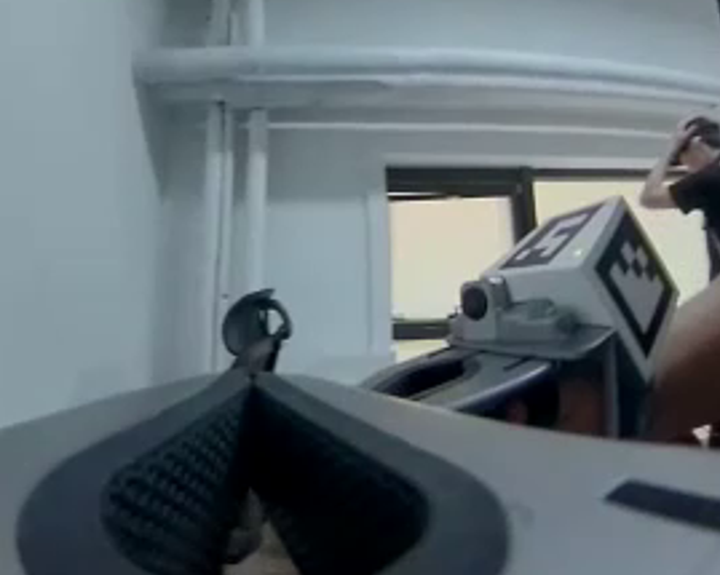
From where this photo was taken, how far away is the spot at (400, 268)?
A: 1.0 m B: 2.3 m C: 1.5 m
B
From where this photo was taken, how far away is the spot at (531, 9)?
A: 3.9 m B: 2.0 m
B
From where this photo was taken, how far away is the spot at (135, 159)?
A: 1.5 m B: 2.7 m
A
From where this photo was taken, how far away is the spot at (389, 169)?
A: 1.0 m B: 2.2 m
B
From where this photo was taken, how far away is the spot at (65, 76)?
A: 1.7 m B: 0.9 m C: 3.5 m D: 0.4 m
B
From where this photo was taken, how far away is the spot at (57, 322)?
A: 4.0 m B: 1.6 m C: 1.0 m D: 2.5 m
C
